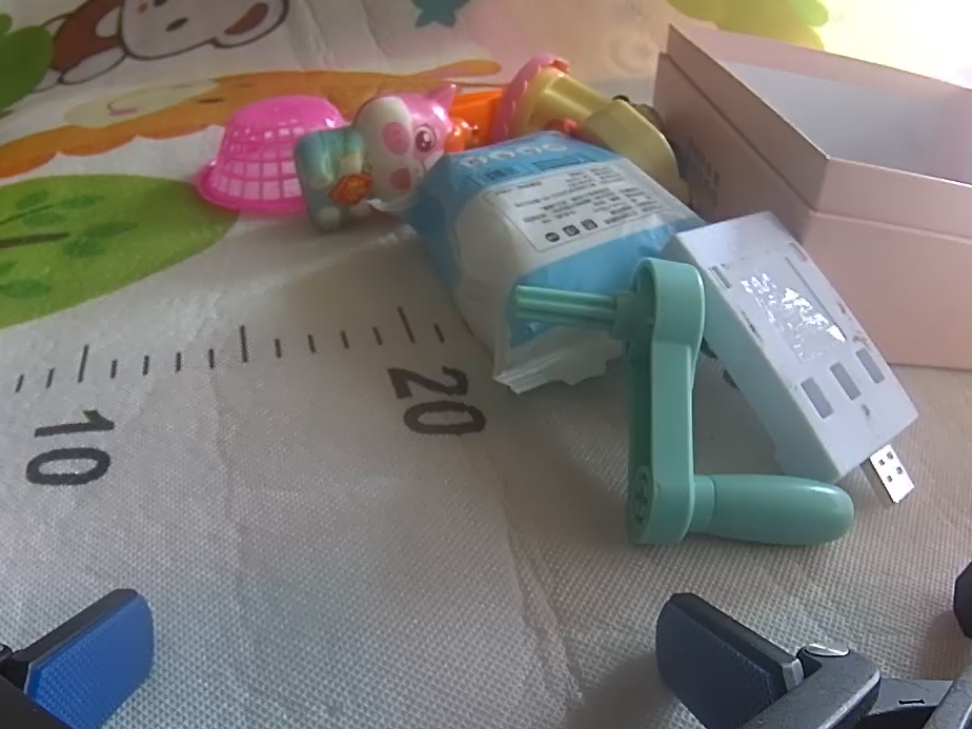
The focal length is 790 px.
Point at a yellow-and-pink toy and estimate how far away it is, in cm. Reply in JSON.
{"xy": [602, 114], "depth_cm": 25.8}
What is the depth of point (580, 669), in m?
0.149
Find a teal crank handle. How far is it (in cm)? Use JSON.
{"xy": [675, 403], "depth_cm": 17.0}
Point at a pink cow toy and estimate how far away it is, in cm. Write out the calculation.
Position in the image: (386, 156)
Endpoints: (300, 181), (454, 133)
Apparent span = √((454 - 300)² + (181 - 133)²) = 161 px
Physical span ≈ 6.0 cm
Distance from the camera = focal length × physical span / apparent span = 790 × 6.0 / 161 = 29.4 cm
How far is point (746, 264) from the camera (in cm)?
19.6
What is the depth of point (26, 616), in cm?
15.3
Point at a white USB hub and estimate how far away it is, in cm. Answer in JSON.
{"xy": [802, 340], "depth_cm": 18.7}
